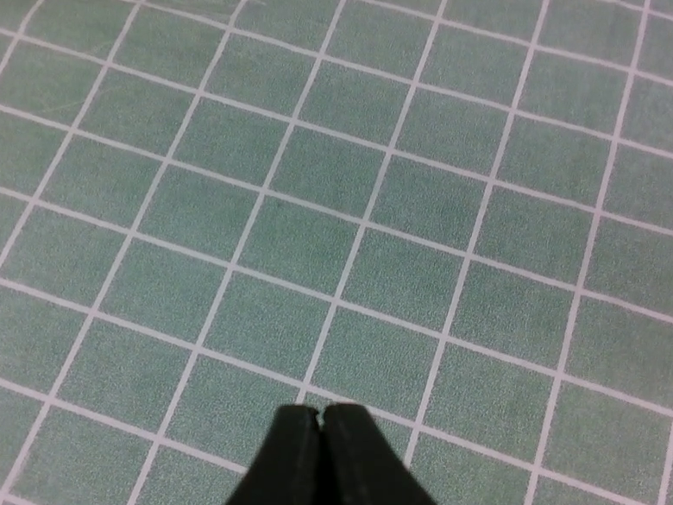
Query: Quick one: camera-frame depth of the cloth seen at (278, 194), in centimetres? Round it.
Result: 36 centimetres from the camera.
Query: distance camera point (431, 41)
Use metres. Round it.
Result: I'd estimate 0.39 metres.
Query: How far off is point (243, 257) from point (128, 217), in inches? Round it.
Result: Approximately 2 inches.
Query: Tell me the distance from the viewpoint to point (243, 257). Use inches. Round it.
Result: I'd estimate 14 inches.
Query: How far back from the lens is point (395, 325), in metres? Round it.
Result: Roughly 0.34 metres.
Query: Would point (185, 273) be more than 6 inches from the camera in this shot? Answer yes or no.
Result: Yes.
